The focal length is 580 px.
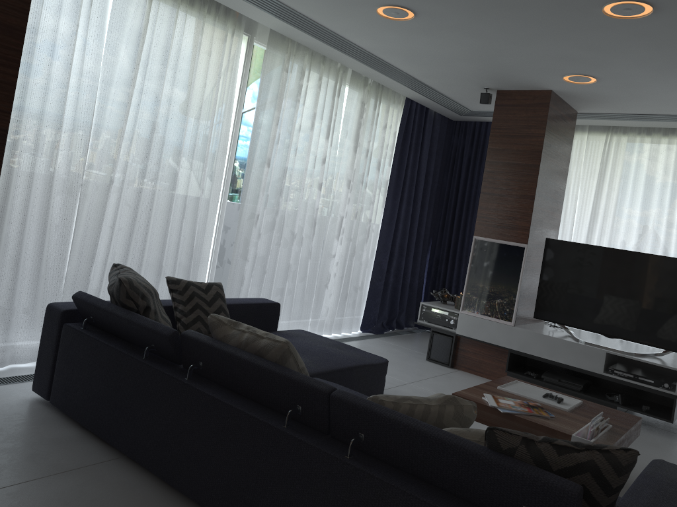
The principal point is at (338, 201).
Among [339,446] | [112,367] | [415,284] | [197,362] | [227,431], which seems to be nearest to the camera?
[339,446]

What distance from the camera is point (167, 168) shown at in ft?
13.6

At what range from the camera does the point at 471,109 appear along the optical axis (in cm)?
633

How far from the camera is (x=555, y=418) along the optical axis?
9.88 ft

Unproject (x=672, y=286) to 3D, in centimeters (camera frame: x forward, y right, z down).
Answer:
(443, 254, 65)

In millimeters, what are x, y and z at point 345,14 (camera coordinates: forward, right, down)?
(3985, 47, -1275)

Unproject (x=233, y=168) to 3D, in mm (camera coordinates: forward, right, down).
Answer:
(4811, -863, -271)

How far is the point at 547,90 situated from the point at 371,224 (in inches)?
85.7

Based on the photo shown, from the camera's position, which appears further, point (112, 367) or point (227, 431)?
point (112, 367)

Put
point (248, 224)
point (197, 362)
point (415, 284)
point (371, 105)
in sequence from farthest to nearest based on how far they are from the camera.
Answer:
1. point (415, 284)
2. point (371, 105)
3. point (248, 224)
4. point (197, 362)

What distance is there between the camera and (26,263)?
3447 millimetres

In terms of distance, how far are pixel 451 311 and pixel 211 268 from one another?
7.36 ft

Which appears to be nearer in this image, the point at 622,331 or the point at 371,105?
the point at 622,331

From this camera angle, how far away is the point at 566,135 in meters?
5.46

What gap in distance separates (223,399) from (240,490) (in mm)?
323

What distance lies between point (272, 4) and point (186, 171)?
4.37 ft

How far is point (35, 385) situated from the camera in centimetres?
302

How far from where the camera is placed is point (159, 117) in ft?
13.3

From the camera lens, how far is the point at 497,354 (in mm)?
5028

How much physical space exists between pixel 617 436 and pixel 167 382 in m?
2.17

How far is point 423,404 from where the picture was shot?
198cm

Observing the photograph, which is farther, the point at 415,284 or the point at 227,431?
the point at 415,284

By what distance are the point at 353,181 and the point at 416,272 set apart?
1.70 m
